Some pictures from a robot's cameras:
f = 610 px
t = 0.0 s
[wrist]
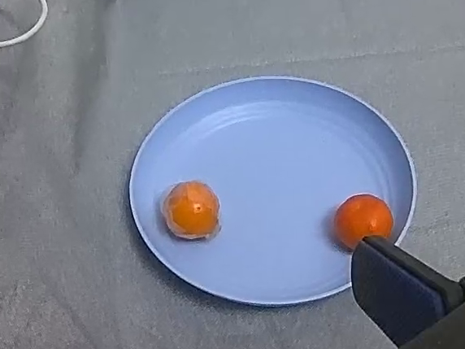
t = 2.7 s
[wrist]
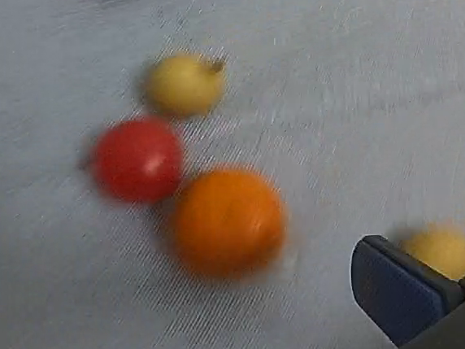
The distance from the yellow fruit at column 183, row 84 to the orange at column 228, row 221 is 2in.
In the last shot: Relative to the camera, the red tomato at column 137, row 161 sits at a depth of 8in.
